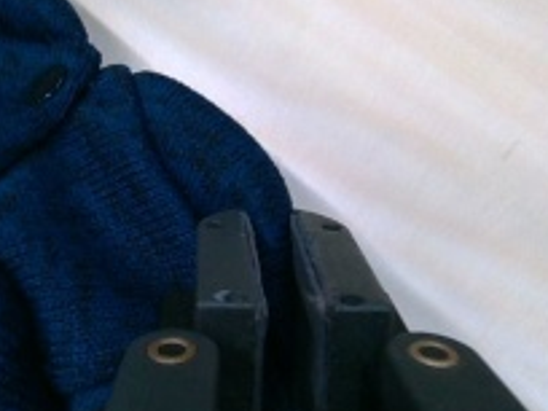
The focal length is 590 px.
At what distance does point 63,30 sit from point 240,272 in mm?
81

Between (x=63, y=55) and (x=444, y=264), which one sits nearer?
(x=63, y=55)

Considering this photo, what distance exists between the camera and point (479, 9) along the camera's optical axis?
0.19 meters

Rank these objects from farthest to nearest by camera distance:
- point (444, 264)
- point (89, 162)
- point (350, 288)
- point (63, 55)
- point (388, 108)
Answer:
point (388, 108)
point (444, 264)
point (63, 55)
point (89, 162)
point (350, 288)

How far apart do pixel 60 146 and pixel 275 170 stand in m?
0.04

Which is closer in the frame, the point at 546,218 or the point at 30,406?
the point at 30,406

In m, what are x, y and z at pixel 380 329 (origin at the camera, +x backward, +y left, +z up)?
(-0.073, -0.013, -0.015)

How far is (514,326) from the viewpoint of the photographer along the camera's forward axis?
0.14 meters

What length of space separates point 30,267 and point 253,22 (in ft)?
0.38

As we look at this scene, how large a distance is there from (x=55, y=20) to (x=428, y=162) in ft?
0.33

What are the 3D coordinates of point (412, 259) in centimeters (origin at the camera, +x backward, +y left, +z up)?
(-14.7, -3.3, -1.3)

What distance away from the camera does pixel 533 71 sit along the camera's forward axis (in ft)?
0.58

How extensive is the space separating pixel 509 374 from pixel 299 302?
73mm

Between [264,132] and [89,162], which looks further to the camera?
[264,132]

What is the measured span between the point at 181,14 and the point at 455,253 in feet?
0.35

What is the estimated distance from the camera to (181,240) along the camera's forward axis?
96mm

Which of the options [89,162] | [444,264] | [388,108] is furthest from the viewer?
[388,108]

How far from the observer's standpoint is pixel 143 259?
0.10 m

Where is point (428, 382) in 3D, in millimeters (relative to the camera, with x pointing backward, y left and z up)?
(-64, -16, -19)

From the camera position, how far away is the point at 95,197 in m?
0.10

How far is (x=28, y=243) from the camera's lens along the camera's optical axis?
93mm

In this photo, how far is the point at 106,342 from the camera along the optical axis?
3.50 inches

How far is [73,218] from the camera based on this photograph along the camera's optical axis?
0.322 ft
